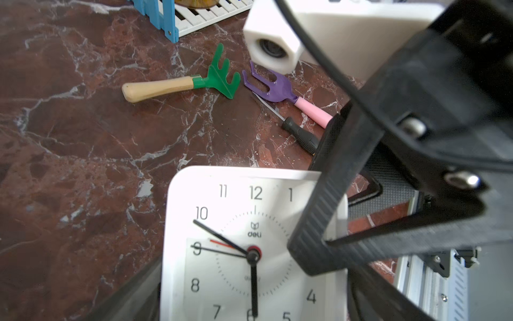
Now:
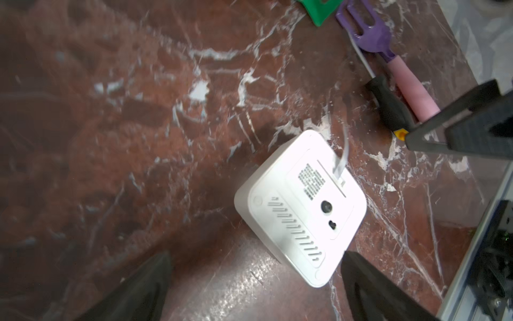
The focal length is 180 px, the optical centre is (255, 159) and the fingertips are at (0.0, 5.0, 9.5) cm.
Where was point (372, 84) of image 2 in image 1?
[285, 125]
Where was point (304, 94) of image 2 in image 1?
[232, 155]
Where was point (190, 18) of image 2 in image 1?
[127, 137]
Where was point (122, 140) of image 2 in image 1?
[90, 252]
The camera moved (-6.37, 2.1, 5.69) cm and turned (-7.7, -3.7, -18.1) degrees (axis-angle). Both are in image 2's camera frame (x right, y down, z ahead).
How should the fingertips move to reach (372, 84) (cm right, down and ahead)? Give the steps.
In image 1: (285, 125)
Lens distortion: small
Without the rotation = (285, 125) rotated by (7.7, 3.7, 18.1) degrees = (312, 112)
Disparity in x = 312 - 372 = -60 px
Pixels from centre = 312 - 255 = 57 px
Depth = (focal length * move right - pixels from centre * move ahead) / disparity = (180 * (-6.37) - 57 * 5.69) / (-60) = (-1146.6 - 324.33) / (-60) = -1470.93 / (-60) = 24.5 cm
Right of the camera: about 15.9 cm
Down from the camera: about -9.6 cm
Offset = (right, down, depth) - fingertips = (15.9, -9.6, 24.5) - (0.0, 5.0, 9.5) = (15.9, -14.6, 15.0) cm
Between the fingers? no
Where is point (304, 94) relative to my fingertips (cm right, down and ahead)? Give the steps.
In image 1: (232, 155)
Lens distortion: small
Without the rotation = (232, 155) rotated by (7.7, 3.7, 18.1) degrees = (250, 126)
Disparity in x = 250 - 304 = -54 px
Pixels from centre = 250 - 255 = -5 px
Depth = (focal length * move right - pixels from centre * move ahead) / disparity = (180 * (-6.37) - (-5) * 5.69) / (-54) = (-1146.6 - (-28.45)) / (-54) = -1118.15 / (-54) = 20.7 cm
Right of the camera: about 5.6 cm
Down from the camera: about -7.0 cm
Offset = (right, down, depth) - fingertips = (5.6, -7.0, 20.7) - (0.0, 5.0, 9.5) = (5.6, -12.0, 11.2) cm
Between the fingers? no
